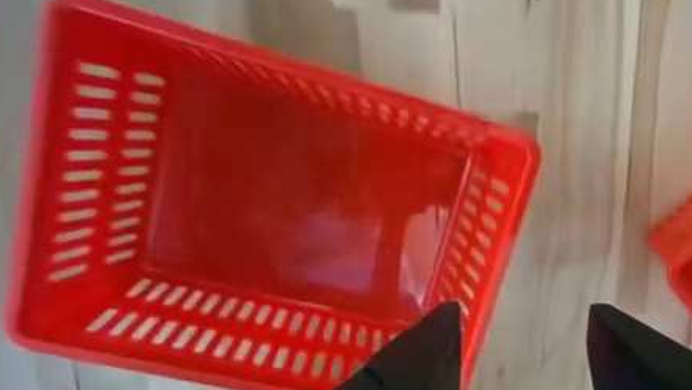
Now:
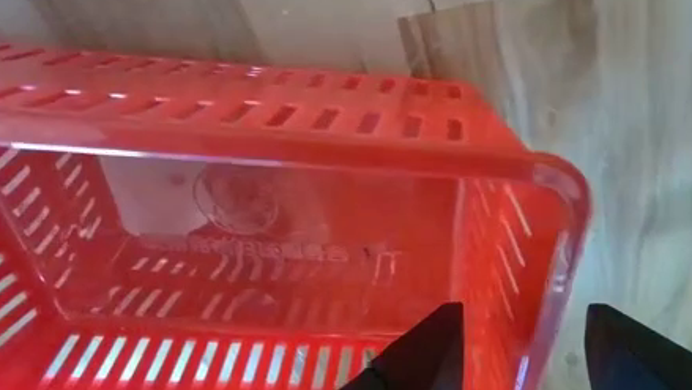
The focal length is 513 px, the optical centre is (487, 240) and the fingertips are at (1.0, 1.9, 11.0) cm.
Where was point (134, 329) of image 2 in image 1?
[193, 282]
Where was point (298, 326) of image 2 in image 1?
[316, 296]
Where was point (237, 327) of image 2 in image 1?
[271, 292]
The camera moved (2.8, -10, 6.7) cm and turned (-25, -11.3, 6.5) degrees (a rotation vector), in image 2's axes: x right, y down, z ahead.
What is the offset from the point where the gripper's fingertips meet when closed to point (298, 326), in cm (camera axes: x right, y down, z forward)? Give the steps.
Match in image 1: (316, 296)
Lens distortion: small
Without the rotation = (316, 296) rotated by (25, 11.3, -6.5) degrees = (414, 82)
Shift in y = 82 - 326 = -244 px
Pixels from centre = 82 - 240 = -158 px
Depth = (focal length * move down - pixels from centre * move ahead) / shift = (513 * (-10) - (-158) * 6.7) / (-244) = (-5130 - (-1058.6)) / (-244) = -4071.4 / (-244) = 16.7 cm
Right of the camera = (x - centre x) * depth / focal length = (298 - 487) * 16.7 / 513 = -6.2 cm
Down from the camera = (y - centre y) * depth / focal length = (326 - 240) * 16.7 / 513 = 2.8 cm
Offset = (right, down, depth) - fingertips = (-6.2, 2.8, 16.7) - (1.0, 1.9, 11.0) = (-7.2, 0.9, 5.7) cm
If I closed now, would that point be between the fingertips? no
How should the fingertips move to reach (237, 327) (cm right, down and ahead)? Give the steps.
Match in image 1: (271, 292)
Lens distortion: small
Without the rotation = (271, 292) rotated by (25, 11.3, -6.5) degrees = (371, 84)
Shift in y = 84 - 327 = -243 px
Pixels from centre = 84 - 240 = -156 px
Depth = (focal length * move down - pixels from centre * move ahead) / shift = (513 * (-10) - (-156) * 6.7) / (-243) = (-5130 - (-1045.2)) / (-243) = -4084.8 / (-243) = 16.8 cm
Right of the camera = (x - centre x) * depth / focal length = (237 - 487) * 16.8 / 513 = -8.2 cm
Down from the camera = (y - centre y) * depth / focal length = (327 - 240) * 16.8 / 513 = 2.8 cm
Offset = (right, down, depth) - fingertips = (-8.2, 2.8, 16.8) - (1.0, 1.9, 11.0) = (-9.2, 0.9, 5.8) cm
If I closed now, would that point be between the fingertips? no
